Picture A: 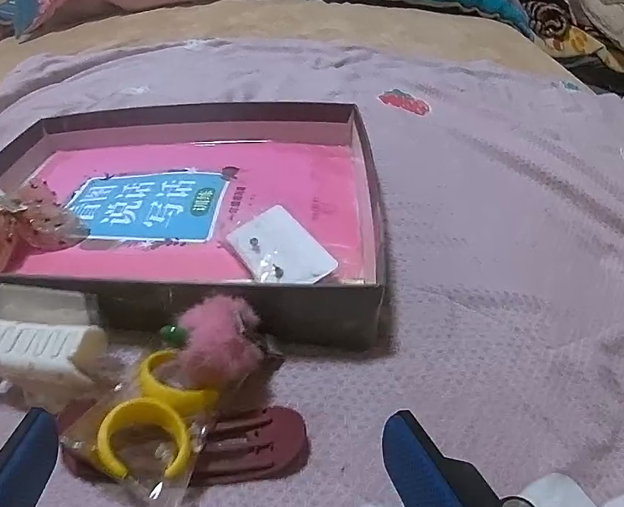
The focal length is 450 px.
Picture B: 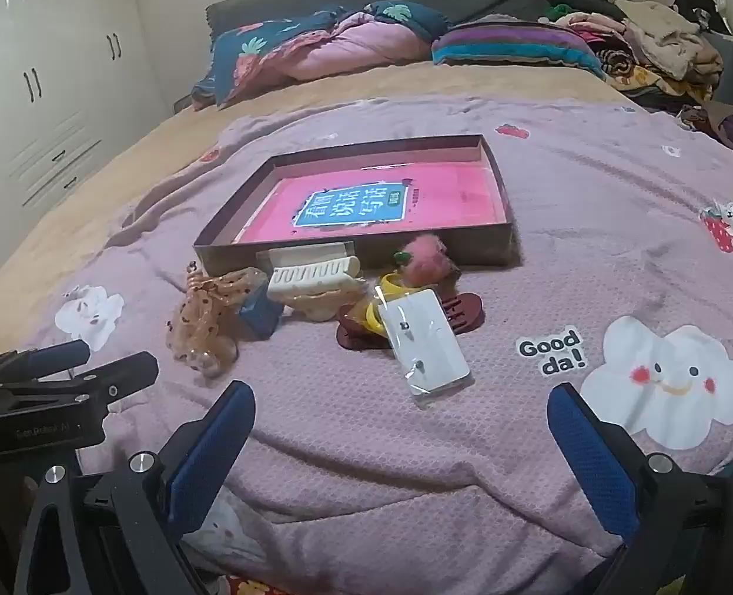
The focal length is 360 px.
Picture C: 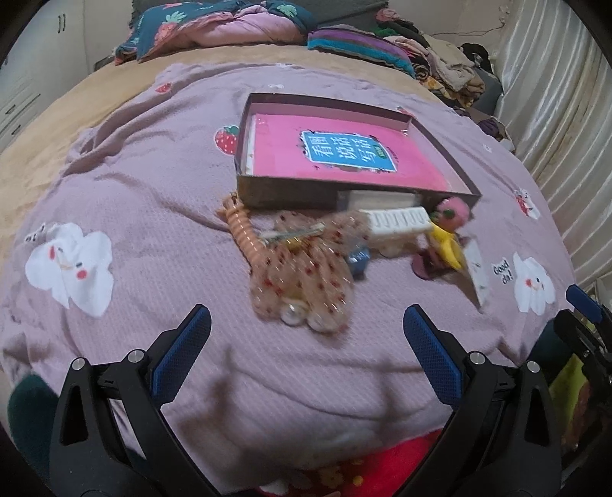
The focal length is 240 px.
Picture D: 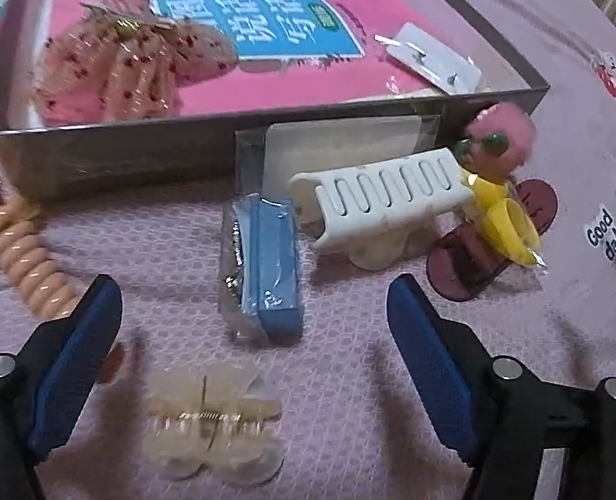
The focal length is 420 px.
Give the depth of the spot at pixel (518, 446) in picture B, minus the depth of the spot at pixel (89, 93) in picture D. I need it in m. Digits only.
0.042
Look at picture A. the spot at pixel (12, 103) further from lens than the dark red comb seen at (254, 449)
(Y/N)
Y
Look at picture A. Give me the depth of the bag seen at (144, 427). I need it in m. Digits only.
0.167
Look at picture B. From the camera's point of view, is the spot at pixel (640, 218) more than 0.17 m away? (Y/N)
Y
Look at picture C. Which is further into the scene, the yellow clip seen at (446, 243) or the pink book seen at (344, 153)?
pink book
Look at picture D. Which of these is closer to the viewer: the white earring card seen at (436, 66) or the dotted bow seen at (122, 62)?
dotted bow
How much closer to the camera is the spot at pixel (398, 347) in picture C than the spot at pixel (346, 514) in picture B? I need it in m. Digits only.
0.034
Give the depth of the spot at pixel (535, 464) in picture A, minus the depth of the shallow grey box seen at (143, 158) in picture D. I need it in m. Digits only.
0.028
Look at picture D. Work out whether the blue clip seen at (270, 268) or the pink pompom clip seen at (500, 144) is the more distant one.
pink pompom clip
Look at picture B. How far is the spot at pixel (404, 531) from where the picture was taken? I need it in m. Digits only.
0.185
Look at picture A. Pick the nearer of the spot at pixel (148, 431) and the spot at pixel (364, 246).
spot at pixel (148, 431)
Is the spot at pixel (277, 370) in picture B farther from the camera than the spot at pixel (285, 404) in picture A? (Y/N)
Y
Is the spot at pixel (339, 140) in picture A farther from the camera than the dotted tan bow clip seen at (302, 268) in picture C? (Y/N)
Y
